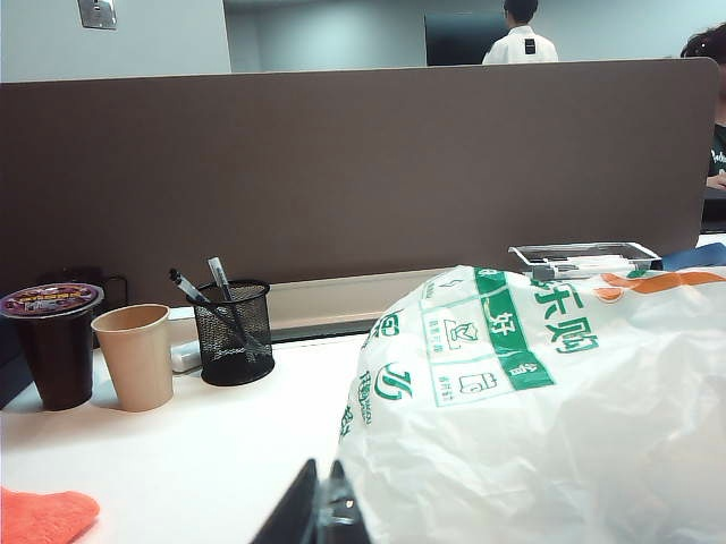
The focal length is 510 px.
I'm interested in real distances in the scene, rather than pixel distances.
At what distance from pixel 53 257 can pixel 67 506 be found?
18.24 inches

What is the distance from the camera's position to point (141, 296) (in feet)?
2.503

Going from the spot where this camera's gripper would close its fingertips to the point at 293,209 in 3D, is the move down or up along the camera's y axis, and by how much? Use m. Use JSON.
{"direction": "up", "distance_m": 0.133}

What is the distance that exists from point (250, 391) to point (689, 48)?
2084mm

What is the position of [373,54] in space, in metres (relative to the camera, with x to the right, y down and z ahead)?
(0.011, -2.352, 5.555)

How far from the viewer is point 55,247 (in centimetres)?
72.5

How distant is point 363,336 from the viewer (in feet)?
2.260

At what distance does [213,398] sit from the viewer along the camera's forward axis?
550mm

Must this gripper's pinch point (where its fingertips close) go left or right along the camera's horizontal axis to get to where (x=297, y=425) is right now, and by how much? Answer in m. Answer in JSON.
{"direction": "left", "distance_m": 0.062}

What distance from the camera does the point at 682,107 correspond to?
80.7 cm

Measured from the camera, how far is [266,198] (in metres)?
0.748

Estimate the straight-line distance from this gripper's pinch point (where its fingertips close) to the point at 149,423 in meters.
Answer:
0.479

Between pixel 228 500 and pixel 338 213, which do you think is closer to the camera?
pixel 228 500

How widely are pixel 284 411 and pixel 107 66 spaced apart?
202.7 cm

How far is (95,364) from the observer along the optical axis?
0.647m

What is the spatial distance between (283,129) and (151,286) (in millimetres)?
300

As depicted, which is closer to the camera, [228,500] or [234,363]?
[228,500]

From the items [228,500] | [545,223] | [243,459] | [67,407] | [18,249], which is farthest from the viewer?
[545,223]

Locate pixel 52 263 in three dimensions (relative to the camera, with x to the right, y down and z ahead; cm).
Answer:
(-45.2, -1.4, 73.1)

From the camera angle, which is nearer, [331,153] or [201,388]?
[201,388]

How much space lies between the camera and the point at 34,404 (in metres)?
0.557

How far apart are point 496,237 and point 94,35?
6.297 feet

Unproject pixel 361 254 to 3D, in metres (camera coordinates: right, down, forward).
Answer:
(-0.018, -0.029, 0.793)

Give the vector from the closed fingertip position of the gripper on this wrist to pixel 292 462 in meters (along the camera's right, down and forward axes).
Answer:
(-0.059, 0.123, 0.342)

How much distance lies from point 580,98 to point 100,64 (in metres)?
1.924

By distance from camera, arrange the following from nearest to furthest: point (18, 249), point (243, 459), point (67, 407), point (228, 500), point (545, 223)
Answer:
point (228, 500) < point (243, 459) < point (67, 407) < point (18, 249) < point (545, 223)

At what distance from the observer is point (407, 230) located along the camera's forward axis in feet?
2.605
